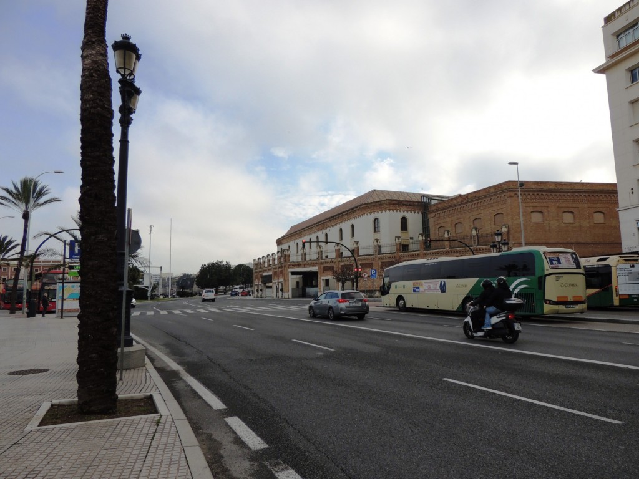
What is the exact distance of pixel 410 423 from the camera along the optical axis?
5098 mm

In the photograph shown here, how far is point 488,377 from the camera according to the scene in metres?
7.48

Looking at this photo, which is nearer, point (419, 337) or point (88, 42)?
point (88, 42)

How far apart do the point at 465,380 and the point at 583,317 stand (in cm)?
1595

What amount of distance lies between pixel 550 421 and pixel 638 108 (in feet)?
108

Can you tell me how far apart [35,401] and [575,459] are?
22.3 ft

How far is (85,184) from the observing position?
5.38m

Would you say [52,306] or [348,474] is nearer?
[348,474]

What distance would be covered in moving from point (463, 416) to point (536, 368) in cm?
373

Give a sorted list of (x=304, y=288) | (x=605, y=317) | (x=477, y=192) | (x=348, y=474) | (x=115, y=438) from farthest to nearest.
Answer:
1. (x=304, y=288)
2. (x=477, y=192)
3. (x=605, y=317)
4. (x=115, y=438)
5. (x=348, y=474)

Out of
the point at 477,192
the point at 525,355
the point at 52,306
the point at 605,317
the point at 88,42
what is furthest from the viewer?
the point at 477,192

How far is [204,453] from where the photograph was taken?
14.4 ft

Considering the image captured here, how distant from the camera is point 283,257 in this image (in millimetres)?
71188

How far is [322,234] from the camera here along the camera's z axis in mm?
71250

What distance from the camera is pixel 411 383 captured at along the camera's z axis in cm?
709

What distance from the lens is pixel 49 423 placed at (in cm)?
501

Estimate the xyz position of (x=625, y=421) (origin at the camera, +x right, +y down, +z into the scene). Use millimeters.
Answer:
(3631, 2165, 5008)

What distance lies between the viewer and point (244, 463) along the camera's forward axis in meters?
4.13

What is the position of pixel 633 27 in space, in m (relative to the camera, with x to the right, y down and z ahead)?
(21.99, -14.87, 29.55)

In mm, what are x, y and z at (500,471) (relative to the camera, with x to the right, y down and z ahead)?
(1620, 2078, 3773)

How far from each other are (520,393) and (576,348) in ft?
18.3

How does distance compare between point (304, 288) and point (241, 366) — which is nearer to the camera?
point (241, 366)

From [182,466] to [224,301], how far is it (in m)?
60.3
